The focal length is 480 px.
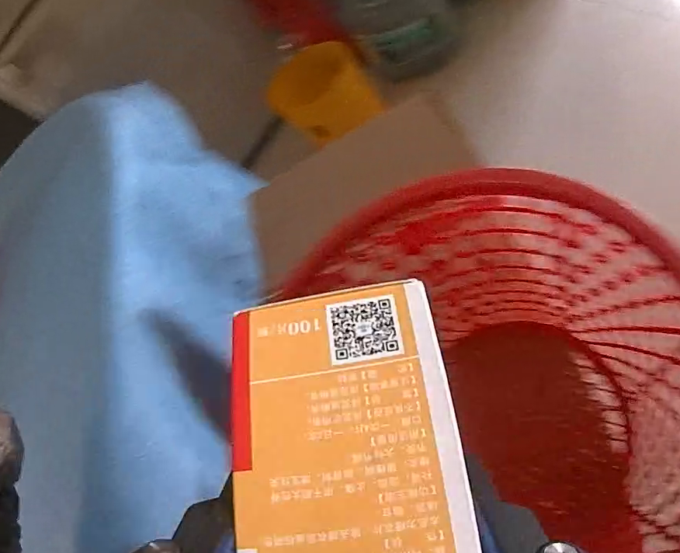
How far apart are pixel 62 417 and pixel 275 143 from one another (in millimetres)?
1021

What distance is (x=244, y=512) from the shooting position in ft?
0.289

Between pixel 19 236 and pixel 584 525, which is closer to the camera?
pixel 584 525

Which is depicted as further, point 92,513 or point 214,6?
point 214,6

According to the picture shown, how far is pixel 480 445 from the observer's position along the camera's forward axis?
0.954 feet

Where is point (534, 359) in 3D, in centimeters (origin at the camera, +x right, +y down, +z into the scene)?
(13.0, 5.4, 29.7)

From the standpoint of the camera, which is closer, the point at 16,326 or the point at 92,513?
the point at 92,513

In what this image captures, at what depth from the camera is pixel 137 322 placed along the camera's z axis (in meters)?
0.284

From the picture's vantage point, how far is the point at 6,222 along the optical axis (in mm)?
496

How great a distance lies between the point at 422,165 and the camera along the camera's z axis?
39.5 cm

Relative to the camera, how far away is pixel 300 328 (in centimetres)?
11.8

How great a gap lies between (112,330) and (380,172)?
0.258 m

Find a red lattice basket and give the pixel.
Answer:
(602, 333)

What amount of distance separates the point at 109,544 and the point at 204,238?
0.835 ft

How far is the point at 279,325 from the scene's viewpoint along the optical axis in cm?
12.0

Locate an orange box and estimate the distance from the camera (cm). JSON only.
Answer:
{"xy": [358, 473], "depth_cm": 9.3}

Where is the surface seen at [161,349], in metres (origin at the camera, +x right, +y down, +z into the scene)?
(-0.115, 0.045, 0.289)

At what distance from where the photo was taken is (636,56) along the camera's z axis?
2.509 ft

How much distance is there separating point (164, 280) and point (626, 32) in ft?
3.353
